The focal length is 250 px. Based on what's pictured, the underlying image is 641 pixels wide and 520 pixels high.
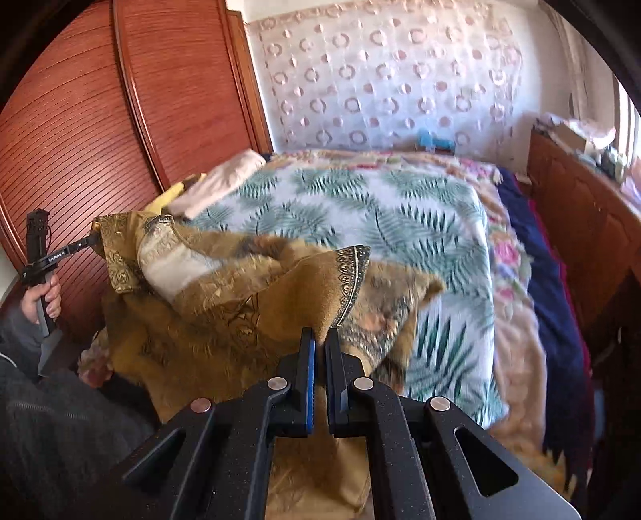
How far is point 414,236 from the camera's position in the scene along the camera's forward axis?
0.910 feet

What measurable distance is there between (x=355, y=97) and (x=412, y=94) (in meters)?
0.47

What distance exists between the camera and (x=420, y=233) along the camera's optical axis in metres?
0.28

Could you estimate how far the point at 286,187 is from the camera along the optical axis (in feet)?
1.47

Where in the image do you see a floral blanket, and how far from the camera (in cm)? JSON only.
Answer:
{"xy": [509, 255], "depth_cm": 57.0}

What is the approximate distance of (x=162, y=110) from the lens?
72.8 centimetres

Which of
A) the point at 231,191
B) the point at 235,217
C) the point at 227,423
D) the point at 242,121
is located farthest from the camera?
the point at 242,121

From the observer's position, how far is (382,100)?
5.308ft

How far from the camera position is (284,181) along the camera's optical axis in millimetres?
470

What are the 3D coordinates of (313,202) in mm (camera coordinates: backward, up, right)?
(-377, 112, -9)

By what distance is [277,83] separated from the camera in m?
1.76

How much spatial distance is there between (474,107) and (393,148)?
818mm

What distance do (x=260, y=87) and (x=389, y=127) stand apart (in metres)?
1.27

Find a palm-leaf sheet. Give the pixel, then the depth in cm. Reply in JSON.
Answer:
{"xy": [360, 207], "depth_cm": 34.2}

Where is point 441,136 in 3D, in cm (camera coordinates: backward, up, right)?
(-161.7, 111.9, 99.3)

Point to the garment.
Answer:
[225,304]

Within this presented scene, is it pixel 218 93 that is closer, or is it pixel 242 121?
pixel 218 93

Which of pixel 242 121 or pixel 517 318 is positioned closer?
pixel 517 318

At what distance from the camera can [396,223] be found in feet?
0.98

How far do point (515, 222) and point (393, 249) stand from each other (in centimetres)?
76.5
